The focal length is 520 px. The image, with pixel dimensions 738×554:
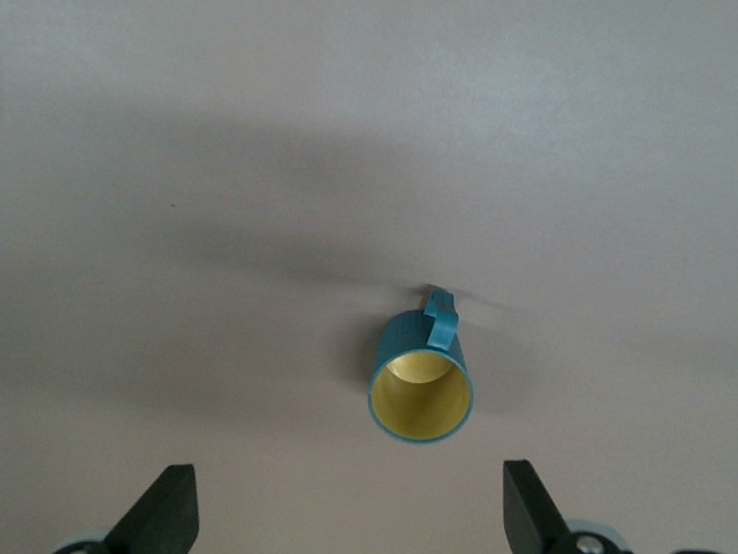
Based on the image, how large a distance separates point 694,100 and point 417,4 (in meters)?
0.23

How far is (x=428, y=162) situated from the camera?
44.2 centimetres

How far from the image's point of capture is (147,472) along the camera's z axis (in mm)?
559

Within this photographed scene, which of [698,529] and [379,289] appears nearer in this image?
[379,289]

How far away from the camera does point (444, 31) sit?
41.2 cm

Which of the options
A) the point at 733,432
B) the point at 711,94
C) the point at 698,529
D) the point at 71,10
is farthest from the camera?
the point at 698,529

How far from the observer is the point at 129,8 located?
43.0 centimetres

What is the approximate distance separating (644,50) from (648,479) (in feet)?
1.32

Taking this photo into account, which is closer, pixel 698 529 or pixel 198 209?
pixel 198 209

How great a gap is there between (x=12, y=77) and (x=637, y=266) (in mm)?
567

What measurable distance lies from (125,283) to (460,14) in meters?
0.38

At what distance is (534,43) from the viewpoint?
407mm

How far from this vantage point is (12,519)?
594 millimetres

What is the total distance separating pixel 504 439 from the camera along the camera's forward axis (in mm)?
509

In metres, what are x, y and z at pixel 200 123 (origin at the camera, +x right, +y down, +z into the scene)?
(-0.144, -0.132, 0.451)

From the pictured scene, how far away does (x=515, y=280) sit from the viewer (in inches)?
18.23

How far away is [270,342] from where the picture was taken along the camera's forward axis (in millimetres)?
503

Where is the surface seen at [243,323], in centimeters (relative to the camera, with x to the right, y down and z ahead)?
(-11.9, 4.4, 50.0)

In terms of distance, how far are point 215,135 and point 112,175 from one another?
0.10 m

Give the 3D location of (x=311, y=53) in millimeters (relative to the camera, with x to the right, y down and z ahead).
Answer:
(-47, -183, 426)

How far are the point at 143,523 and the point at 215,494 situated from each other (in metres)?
0.49

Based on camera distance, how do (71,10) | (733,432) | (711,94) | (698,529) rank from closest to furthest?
(711,94) < (71,10) < (733,432) < (698,529)

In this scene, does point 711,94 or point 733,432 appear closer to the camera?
point 711,94
